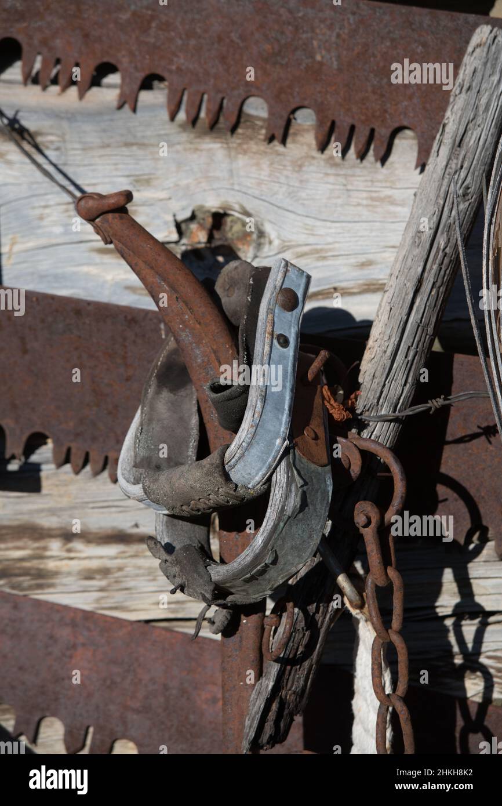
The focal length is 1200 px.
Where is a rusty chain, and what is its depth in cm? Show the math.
Position in the image: (381, 580)
Edges: (376, 442), (386, 751)
Span in pixels = √((386 − 376)² + (751 − 442)²) = 309 px
True span ≈ 23.0 cm
Distance from the camera = focal length × true span / span in pixels = 1200 × 23.0 / 309 = 89.3 cm
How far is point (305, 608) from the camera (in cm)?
96.7
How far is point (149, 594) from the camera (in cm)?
116.3
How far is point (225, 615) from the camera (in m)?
0.950
